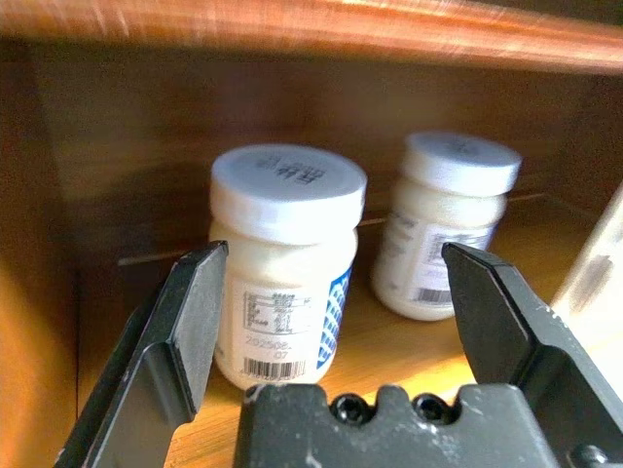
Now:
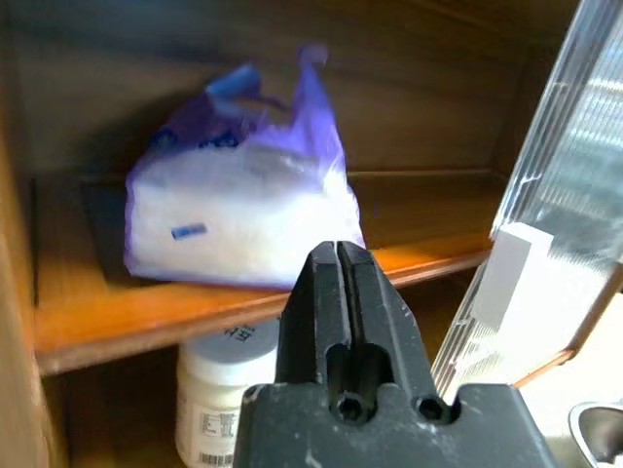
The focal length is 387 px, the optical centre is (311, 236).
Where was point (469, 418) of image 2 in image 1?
on the gripper
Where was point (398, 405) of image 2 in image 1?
on the gripper
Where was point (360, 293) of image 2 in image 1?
on the gripper
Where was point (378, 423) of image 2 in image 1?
on the gripper
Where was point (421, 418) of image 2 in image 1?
on the gripper
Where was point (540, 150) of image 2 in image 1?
out of view
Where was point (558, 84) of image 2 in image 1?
out of view
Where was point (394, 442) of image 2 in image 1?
on the gripper
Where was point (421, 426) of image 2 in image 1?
on the gripper
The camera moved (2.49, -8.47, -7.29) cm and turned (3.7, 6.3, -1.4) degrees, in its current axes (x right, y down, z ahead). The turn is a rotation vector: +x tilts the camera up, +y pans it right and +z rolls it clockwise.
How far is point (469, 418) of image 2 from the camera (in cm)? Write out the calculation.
In image 1: it moves with the camera, so can't triangulate
Estimated depth ≈ 5.9 cm
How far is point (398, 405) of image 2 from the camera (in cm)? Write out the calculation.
In image 1: it moves with the camera, so can't triangulate
Estimated depth ≈ 6.0 cm
